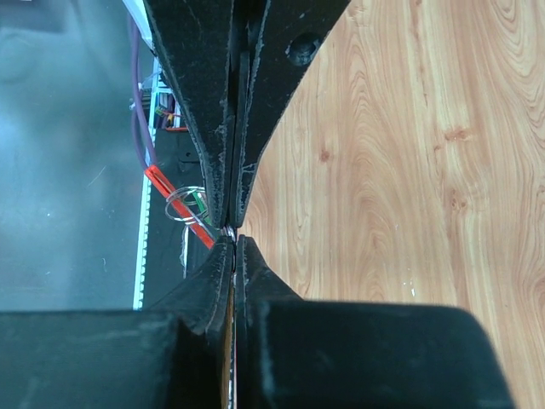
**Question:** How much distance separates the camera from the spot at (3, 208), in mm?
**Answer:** Roughly 492 millimetres.

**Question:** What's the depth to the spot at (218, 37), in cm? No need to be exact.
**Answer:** The camera is 8 centimetres from the spot at (218, 37).

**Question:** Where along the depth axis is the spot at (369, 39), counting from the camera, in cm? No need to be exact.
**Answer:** Estimated at 53 centimetres.

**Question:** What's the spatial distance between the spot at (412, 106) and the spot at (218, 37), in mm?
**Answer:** My estimate is 477 millimetres.

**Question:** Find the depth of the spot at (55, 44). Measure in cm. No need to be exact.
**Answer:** Its depth is about 55 centimetres.

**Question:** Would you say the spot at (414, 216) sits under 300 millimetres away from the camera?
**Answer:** no

